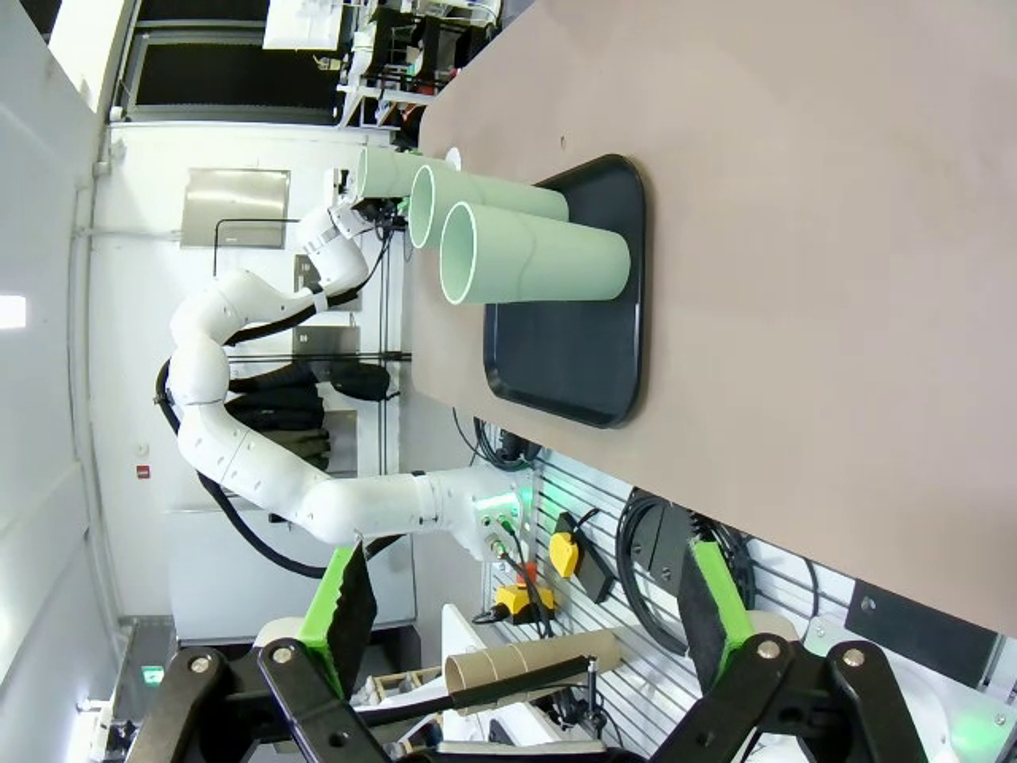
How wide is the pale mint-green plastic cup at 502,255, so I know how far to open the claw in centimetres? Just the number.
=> 7.3
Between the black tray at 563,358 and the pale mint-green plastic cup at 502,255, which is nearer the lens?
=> pale mint-green plastic cup
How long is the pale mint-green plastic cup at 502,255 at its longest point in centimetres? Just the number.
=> 17.2
